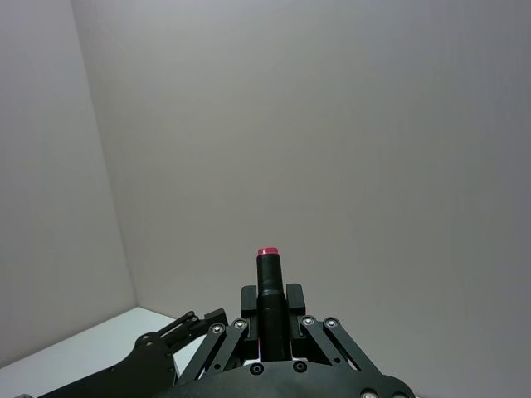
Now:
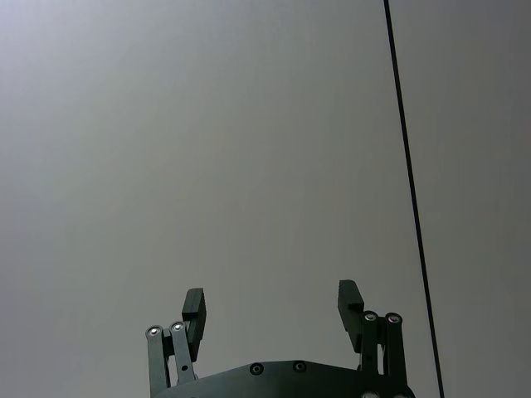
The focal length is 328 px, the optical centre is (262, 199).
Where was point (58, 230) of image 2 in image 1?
[245, 135]
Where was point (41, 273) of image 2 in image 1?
[226, 180]
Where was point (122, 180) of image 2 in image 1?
[316, 70]
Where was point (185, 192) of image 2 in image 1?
[393, 71]
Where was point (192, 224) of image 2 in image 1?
[399, 110]
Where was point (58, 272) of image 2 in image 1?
[242, 178]
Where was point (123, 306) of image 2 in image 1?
[305, 211]
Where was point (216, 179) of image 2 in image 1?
[440, 46]
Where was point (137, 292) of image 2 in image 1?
[322, 195]
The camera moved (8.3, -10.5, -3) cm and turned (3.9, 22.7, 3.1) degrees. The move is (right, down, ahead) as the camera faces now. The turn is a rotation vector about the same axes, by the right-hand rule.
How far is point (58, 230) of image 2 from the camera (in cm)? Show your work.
Match in image 1: (245, 135)
Lens distortion: small
With the camera's turn undone = (245, 135) rotated by (-3.9, -22.7, -3.1) degrees = (102, 157)
Parallax in y = 157 - 230 = -73 px
Pixels from centre = 157 - 199 = -42 px
Depth = (focal length * move down - pixels from centre * move ahead) / parallax = (328 * (-10.5) - (-42) * (-3)) / (-73) = (-3444 - 126) / (-73) = -3570 / (-73) = 48.9 cm
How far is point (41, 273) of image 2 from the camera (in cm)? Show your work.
Match in image 1: (226, 180)
Lens distortion: small
With the camera's turn undone = (226, 180) rotated by (-3.9, -22.7, -3.1) degrees = (80, 208)
Parallax in y = 208 - 273 = -65 px
Pixels from centre = 208 - 199 = 9 px
Depth = (focal length * move down - pixels from centre * move ahead) / parallax = (328 * (-10.5) - 9 * (-3)) / (-65) = (-3444 - (-27)) / (-65) = -3417 / (-65) = 52.6 cm
